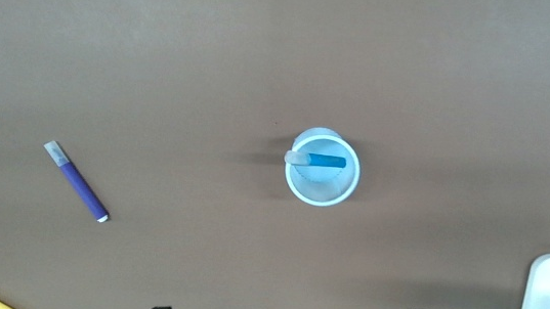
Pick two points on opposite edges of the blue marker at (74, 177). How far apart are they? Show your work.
True size ≈ 13.4 cm
Edge pixels: (49, 142), (105, 220)
Apparent size = √((105 − 49)² + (220 − 142)²) = 96 px
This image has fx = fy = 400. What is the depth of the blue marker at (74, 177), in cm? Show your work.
Depth = focal length × true size ÷ apparent size = 400 × 13.4 ÷ 96 = 55.8 cm
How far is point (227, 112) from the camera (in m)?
0.559
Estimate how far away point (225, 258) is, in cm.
61.4
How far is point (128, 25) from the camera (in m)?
0.525
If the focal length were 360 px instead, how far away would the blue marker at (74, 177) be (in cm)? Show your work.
Depth = focal length × true size ÷ apparent size = 360 × 13.4 ÷ 96 = 50.2 cm
